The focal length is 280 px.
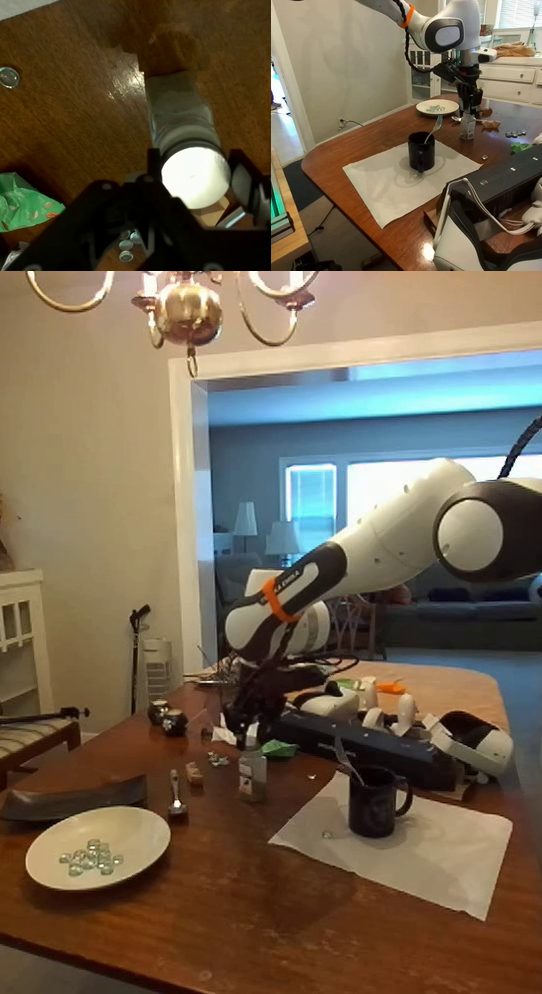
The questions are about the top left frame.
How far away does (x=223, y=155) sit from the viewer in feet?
0.504

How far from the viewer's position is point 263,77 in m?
0.253

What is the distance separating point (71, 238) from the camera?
8.8cm

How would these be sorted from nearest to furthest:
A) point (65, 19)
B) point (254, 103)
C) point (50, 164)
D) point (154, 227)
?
point (154, 227), point (65, 19), point (254, 103), point (50, 164)

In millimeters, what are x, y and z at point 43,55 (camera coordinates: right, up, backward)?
(-79, 69, -240)

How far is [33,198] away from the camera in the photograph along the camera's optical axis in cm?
28.8

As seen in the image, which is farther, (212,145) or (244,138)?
(244,138)

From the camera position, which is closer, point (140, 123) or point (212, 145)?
point (212, 145)

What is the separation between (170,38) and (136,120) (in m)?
0.083

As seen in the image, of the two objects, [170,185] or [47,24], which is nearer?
[170,185]

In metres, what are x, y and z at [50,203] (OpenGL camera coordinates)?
(-0.093, -0.073, -0.303)

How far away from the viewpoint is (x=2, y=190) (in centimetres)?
29.1

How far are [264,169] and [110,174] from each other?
172 millimetres

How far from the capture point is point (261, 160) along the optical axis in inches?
11.80

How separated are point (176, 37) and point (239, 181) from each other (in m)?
0.141

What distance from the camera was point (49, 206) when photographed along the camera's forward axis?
30.7 cm

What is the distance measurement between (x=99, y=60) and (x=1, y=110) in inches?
4.17

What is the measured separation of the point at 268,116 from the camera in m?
0.273

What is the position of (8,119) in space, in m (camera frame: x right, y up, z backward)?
(-0.122, 0.015, -0.270)

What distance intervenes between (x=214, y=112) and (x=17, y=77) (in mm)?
184

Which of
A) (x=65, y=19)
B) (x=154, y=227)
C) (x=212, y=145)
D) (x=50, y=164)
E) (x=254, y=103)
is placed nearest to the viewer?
(x=154, y=227)

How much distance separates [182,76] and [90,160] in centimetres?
12.9

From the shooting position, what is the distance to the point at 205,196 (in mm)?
157
